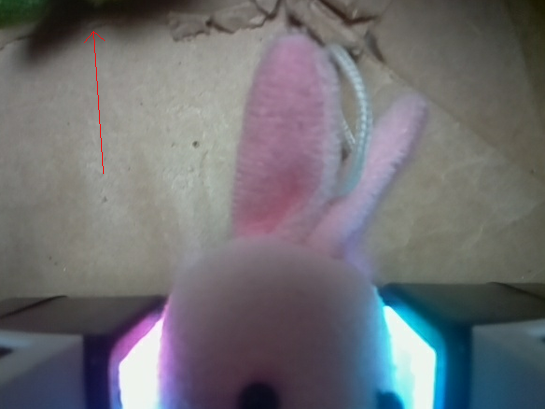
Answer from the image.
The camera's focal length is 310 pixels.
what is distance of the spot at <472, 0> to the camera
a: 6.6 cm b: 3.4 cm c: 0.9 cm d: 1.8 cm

a

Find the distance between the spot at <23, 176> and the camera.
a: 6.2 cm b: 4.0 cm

a

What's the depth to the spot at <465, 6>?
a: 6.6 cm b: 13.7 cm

a

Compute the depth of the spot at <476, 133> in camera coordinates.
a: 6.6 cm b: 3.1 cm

a

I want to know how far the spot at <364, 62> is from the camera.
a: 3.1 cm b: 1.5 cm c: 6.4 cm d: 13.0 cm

c

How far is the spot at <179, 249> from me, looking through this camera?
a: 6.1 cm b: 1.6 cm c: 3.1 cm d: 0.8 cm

a

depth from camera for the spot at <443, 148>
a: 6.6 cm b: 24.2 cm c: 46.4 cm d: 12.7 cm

a

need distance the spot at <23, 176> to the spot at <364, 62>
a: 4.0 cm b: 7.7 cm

b

